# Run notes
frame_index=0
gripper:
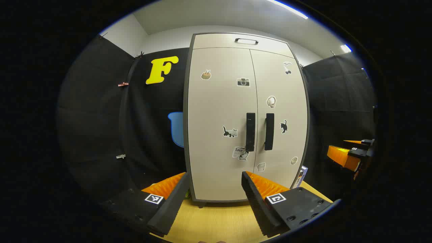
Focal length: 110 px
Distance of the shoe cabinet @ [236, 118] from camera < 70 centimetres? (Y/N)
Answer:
Y
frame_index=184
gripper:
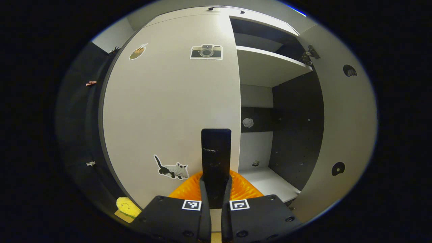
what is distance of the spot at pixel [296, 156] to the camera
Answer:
~28 centimetres
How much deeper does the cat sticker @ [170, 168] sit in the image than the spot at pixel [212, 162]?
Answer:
~4 centimetres
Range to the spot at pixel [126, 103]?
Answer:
~13 centimetres
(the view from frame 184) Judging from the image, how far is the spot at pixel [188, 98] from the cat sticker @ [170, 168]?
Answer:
~12 centimetres
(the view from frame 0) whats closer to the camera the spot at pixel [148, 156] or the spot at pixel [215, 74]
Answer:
The spot at pixel [215, 74]
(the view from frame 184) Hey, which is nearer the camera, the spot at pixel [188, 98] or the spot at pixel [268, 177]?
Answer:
The spot at pixel [188, 98]
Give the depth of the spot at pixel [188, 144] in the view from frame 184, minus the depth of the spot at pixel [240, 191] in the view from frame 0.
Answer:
-25 centimetres
